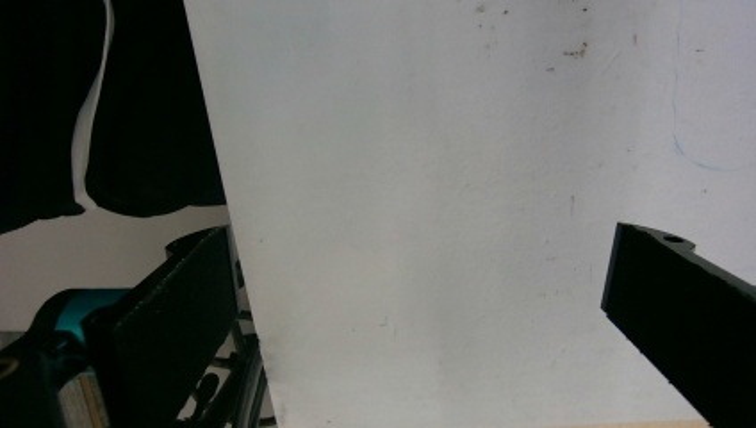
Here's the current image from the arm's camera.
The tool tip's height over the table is 153mm.
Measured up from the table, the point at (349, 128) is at 0mm.
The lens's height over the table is 260mm.
